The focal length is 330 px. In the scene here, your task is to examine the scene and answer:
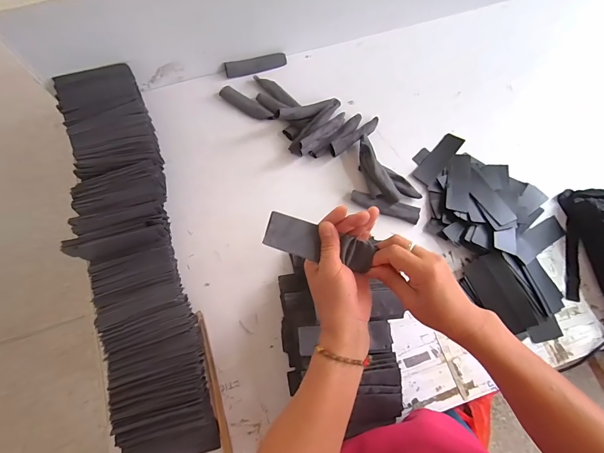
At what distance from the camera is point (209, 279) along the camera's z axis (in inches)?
26.16

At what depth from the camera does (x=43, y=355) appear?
4.443ft

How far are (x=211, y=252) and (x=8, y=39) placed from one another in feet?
1.847

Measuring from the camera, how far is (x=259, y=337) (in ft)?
2.070

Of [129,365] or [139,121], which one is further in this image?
[139,121]

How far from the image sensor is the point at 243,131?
751 mm

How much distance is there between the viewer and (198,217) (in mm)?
697

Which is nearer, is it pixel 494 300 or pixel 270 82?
pixel 494 300

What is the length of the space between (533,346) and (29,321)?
71.03 inches

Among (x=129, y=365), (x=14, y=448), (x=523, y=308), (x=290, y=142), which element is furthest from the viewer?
(x=14, y=448)

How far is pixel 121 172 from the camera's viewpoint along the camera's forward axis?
63.6cm

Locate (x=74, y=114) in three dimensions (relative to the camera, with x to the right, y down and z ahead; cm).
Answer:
(-45.7, -22.6, 65.5)

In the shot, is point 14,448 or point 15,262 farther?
point 15,262

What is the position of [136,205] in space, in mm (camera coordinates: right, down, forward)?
(-321, -41, 632)

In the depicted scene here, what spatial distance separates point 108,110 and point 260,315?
0.522 meters

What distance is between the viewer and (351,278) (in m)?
0.366

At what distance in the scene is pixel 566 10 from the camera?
0.893m

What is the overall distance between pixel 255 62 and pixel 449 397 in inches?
33.20

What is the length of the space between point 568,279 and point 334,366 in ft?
2.005

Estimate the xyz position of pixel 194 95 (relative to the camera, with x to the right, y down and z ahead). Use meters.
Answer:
(-0.266, -0.326, 0.809)

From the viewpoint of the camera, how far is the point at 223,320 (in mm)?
636

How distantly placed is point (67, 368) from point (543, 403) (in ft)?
5.373

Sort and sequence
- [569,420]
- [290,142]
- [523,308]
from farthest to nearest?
[290,142], [523,308], [569,420]
